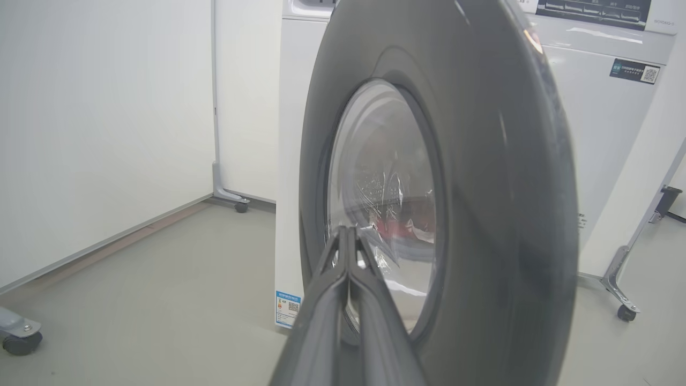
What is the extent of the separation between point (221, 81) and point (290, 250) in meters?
0.86

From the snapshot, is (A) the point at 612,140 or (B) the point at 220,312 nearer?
(A) the point at 612,140

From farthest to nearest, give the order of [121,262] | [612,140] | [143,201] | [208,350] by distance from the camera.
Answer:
[143,201], [121,262], [208,350], [612,140]

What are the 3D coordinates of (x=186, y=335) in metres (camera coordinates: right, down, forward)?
(-0.357, 0.298, 0.582)

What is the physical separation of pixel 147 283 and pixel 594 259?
157.2 cm

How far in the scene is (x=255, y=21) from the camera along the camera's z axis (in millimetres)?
954

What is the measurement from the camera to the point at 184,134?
1000mm

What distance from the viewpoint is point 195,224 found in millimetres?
975

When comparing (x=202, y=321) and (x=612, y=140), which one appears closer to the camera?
(x=612, y=140)

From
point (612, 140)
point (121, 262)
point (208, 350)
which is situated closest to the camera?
point (612, 140)

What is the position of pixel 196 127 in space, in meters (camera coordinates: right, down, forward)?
(-0.595, -0.311, 1.049)

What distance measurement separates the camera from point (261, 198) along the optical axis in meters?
1.20

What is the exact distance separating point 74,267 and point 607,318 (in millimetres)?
1783

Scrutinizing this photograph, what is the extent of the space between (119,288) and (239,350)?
1.193 feet

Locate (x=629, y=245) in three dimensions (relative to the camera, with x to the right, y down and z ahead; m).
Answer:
(1.120, 0.162, 0.984)

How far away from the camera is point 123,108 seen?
0.78 metres

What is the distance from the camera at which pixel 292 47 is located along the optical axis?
444 mm

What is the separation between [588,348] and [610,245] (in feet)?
1.44

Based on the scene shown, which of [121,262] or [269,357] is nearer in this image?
[269,357]

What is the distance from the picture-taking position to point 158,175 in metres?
0.94

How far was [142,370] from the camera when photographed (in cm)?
49.5

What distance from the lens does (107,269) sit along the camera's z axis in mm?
690

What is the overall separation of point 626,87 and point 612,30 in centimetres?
8.4
